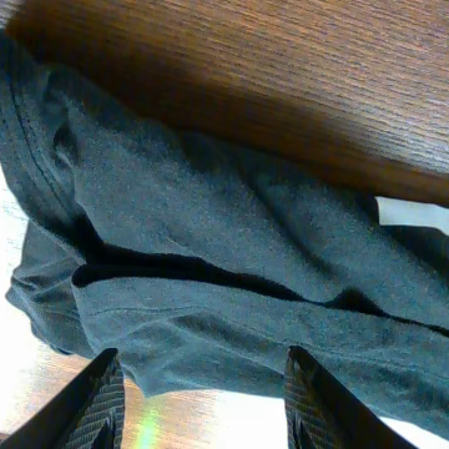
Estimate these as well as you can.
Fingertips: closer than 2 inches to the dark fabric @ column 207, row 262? No
